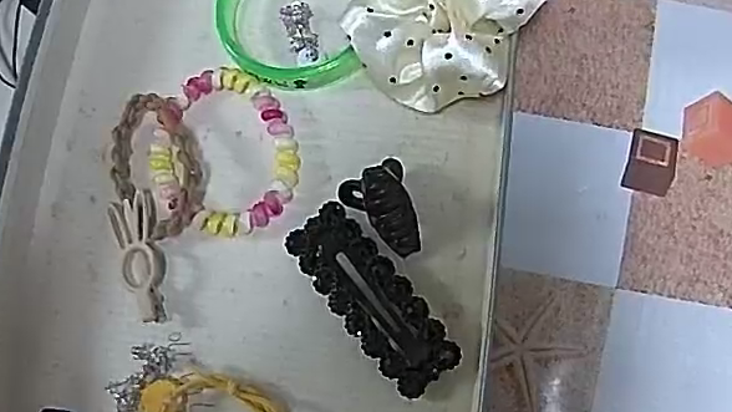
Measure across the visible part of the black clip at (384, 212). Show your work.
Physical span ~ 3.6 cm
Edges: (364, 170), (405, 257)
Apparent span = sqrt((405 - 364)**2 + (257 - 170)**2) = 96 px
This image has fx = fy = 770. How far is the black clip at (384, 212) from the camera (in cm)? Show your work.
Depth = focal length * physical span / apparent span = 770 * 3.6 / 96 = 28.9 cm
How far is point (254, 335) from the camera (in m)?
0.295
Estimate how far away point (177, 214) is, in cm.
30.1
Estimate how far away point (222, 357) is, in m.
0.295
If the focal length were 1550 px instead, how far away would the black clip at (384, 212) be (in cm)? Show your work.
Depth = focal length * physical span / apparent span = 1550 * 3.6 / 96 = 58.1 cm
